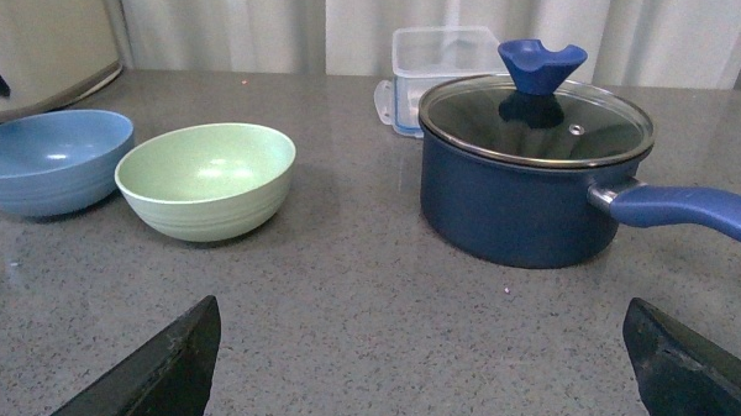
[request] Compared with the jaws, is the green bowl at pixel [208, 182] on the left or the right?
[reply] Left.
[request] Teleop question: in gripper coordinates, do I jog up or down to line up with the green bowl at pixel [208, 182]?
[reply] Down.
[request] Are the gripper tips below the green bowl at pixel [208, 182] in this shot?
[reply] Yes.
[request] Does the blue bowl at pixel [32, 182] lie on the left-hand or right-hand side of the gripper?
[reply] Left.
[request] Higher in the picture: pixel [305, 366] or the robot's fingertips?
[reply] The robot's fingertips.
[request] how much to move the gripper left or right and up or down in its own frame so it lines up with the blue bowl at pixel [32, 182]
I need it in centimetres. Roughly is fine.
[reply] 27 centimetres to the left, 10 centimetres down.
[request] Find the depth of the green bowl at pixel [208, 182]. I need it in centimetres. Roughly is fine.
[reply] 44 centimetres.
